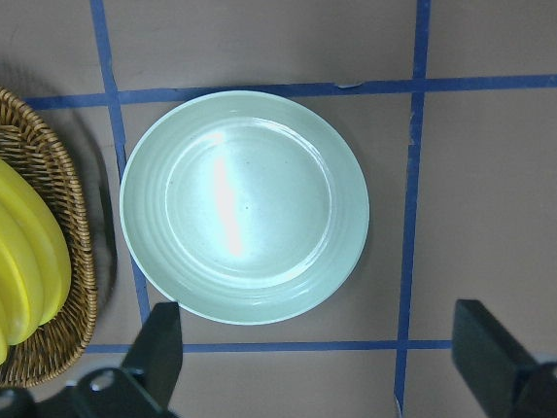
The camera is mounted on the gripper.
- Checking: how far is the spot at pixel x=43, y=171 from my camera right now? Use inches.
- 14.5 inches.
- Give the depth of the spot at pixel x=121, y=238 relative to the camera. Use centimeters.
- 39.7 centimeters.
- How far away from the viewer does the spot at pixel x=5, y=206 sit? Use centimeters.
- 33.7 centimeters.
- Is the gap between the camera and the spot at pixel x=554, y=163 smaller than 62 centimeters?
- Yep.
